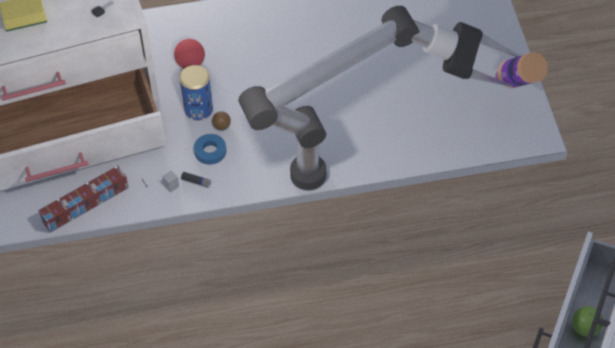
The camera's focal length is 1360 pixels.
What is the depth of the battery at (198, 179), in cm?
308.3
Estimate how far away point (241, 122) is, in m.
3.060
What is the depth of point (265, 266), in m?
3.550
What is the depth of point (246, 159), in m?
3.000
